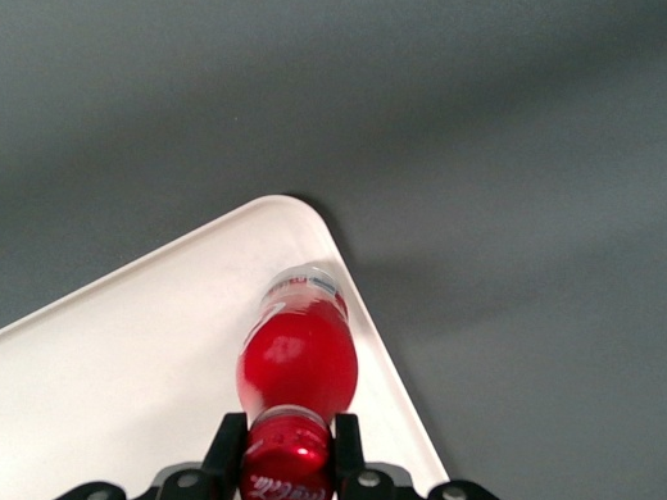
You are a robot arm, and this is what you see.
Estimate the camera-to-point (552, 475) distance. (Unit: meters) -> Somewhere near 0.328 m.
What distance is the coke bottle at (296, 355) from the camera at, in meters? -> Roughly 0.176 m from the viewpoint.
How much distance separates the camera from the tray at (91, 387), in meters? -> The camera is 0.322 m from the tray at (91, 387).
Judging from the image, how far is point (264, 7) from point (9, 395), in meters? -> Around 0.305 m, point to point.
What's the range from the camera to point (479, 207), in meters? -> Depth: 0.314 m.
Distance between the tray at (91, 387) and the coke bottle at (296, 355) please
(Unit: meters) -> 0.216 m or so.
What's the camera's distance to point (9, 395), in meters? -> It's about 0.322 m away.
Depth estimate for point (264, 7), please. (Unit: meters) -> 0.303 m.
